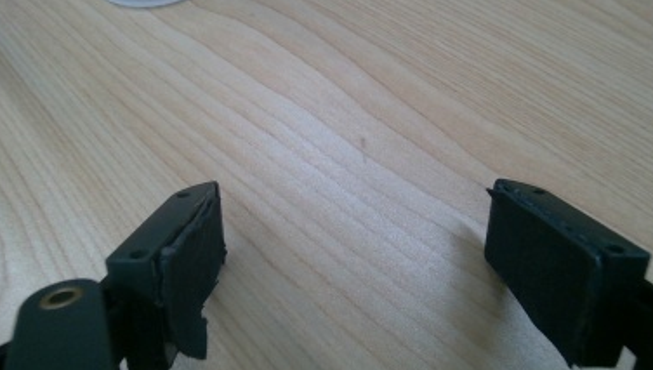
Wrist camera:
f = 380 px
I'd like to know which is nearer the camera: point (417, 6) or point (339, 216).
point (339, 216)
What's the distance to point (72, 252) from the camera position? Use inches.
4.1 inches
point (143, 207) further from lens than point (63, 66)
no
the camera and point (447, 87) more than 9 inches apart?
no
Determine whether point (209, 120) is located at a distance greater than 10 inches from the camera.
no
